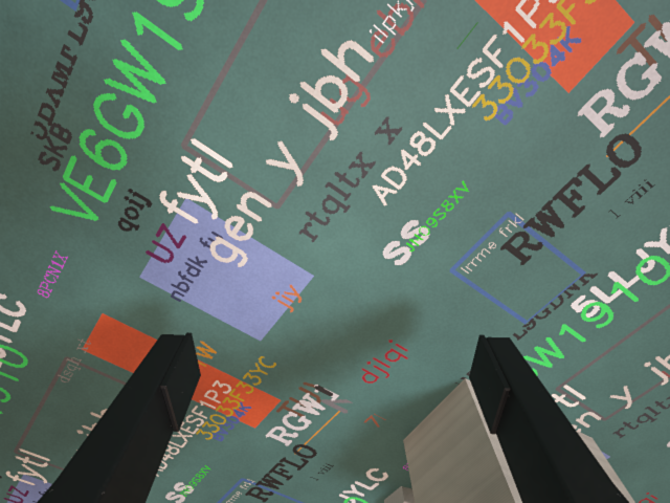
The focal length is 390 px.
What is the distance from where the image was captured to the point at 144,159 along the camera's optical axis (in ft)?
0.348

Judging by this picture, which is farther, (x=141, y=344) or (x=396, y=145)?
(x=141, y=344)

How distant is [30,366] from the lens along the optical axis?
14.0cm

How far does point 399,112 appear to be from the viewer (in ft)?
0.333

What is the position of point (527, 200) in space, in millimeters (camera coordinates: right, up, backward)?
(55, 15, -113)

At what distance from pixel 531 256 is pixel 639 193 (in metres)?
0.033

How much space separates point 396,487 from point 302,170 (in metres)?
0.149

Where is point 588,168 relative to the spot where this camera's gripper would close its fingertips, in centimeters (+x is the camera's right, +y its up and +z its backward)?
(7.0, 5.1, -0.4)

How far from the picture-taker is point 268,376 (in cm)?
14.4

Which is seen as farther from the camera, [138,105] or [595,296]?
[595,296]

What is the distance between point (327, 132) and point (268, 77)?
20 mm

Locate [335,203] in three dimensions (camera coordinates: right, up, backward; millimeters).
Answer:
(0, 14, -113)

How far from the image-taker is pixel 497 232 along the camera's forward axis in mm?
118

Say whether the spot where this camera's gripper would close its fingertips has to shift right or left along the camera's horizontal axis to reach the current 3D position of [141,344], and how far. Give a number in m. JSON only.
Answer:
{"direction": "left", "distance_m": 0.067}

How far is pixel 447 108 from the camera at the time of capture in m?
0.101

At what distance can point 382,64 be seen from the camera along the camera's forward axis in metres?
0.096

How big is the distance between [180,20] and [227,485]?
178 millimetres

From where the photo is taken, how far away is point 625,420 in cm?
15.7

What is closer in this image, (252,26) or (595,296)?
(252,26)

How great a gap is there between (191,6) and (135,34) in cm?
1.5

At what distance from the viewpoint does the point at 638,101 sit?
101 mm

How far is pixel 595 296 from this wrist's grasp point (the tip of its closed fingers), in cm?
8.9

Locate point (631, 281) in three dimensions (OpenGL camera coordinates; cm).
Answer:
(9.5, -1.0, -12.6)

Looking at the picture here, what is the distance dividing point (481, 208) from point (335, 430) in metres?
0.104
